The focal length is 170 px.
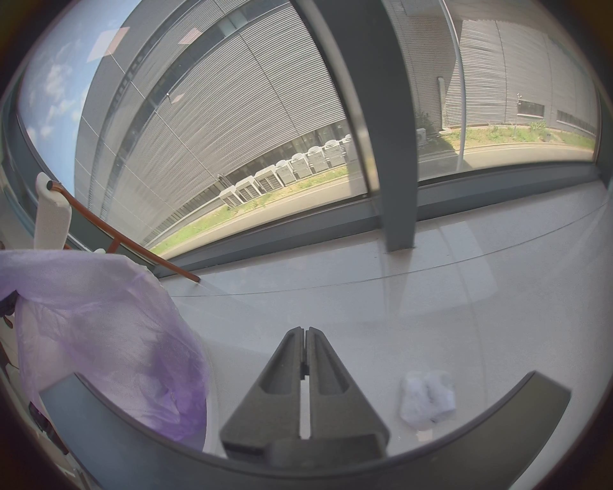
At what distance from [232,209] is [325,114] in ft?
1.306

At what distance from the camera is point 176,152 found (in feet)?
1.179

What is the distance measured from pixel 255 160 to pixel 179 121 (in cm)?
23.4

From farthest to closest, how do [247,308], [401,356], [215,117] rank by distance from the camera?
[247,308] → [215,117] → [401,356]

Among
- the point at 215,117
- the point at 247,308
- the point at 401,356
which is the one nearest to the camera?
the point at 401,356

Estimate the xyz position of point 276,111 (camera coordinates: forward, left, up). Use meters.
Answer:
(0.284, 0.060, 0.277)

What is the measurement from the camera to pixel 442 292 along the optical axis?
26.0cm

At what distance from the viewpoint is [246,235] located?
570 mm

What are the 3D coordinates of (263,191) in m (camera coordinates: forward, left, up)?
(0.457, 0.120, 0.153)

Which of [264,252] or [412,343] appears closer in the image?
[412,343]

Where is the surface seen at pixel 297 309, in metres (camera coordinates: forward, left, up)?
(0.385, 0.020, -0.154)

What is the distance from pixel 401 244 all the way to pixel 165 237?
99.5cm

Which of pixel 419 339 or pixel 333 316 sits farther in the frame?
pixel 333 316

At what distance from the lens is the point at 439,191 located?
0.329 metres

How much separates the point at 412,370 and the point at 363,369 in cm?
8.8

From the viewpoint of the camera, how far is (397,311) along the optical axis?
0.285 meters

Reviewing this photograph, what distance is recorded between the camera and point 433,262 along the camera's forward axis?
0.298 meters

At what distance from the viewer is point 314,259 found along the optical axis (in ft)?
1.462

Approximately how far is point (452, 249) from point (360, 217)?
0.227 metres

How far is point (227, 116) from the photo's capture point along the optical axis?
0.294m

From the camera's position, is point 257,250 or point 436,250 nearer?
point 436,250

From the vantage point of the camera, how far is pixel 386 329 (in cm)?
27.6

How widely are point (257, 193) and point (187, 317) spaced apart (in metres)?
0.570
